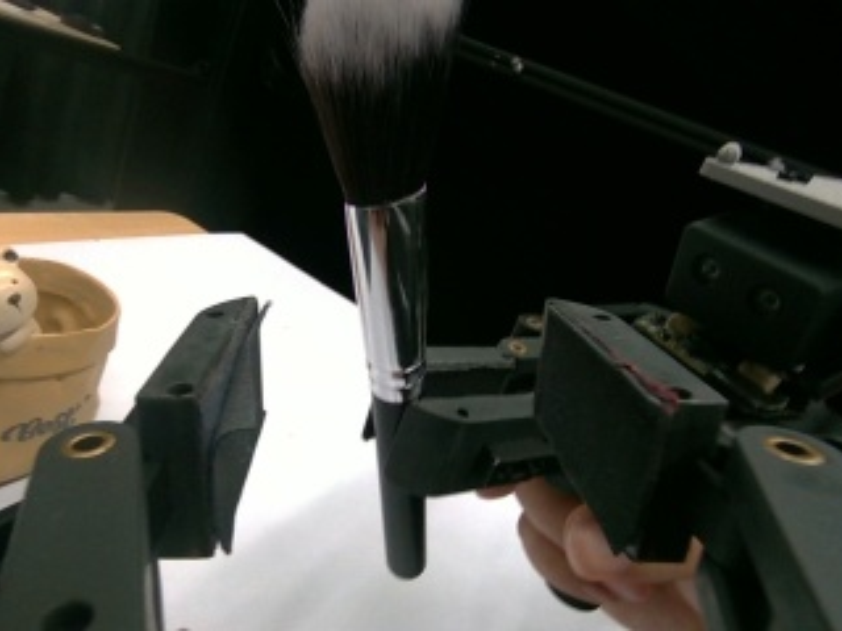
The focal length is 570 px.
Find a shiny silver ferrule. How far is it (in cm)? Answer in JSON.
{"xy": [385, 224], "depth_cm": 10.1}
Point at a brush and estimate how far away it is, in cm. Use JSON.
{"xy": [377, 46], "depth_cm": 8.2}
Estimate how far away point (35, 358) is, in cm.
22.0
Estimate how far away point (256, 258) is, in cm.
59.8
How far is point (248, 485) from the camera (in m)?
0.304
